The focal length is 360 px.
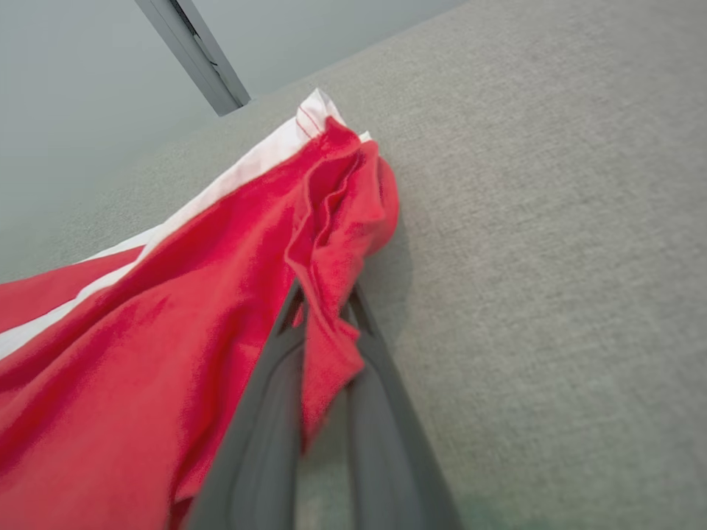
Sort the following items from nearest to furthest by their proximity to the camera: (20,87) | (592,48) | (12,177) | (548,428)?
1. (548,428)
2. (592,48)
3. (20,87)
4. (12,177)

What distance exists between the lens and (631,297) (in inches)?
4.35

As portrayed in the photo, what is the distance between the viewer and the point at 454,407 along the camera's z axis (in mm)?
108

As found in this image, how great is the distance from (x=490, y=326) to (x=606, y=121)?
4.06 inches

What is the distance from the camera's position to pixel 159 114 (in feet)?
1.805

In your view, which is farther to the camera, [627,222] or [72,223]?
[72,223]

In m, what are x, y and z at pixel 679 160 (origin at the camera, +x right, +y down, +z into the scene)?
(0.116, -0.037, 0.131)

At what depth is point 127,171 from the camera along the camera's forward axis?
0.289m

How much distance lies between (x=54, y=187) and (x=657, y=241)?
0.834 m

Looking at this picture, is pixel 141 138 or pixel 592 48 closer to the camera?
pixel 592 48

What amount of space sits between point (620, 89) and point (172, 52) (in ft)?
1.802

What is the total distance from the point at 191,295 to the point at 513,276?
0.409 ft

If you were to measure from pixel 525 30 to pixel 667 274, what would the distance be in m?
0.168

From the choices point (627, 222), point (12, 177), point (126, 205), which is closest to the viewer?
point (627, 222)

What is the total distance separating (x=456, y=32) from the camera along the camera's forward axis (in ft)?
0.756

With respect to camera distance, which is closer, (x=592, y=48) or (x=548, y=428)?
(x=548, y=428)

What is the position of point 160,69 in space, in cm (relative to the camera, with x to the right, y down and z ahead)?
(-28.3, -28.8, 50.1)

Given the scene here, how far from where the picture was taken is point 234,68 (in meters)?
0.520

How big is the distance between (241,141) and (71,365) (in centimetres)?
16.9

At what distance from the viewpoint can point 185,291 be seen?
0.150 metres

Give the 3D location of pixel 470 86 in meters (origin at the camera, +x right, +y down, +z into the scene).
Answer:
(0.061, -0.094, 0.190)

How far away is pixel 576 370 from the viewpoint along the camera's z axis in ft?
0.342

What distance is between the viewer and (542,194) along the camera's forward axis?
0.456ft
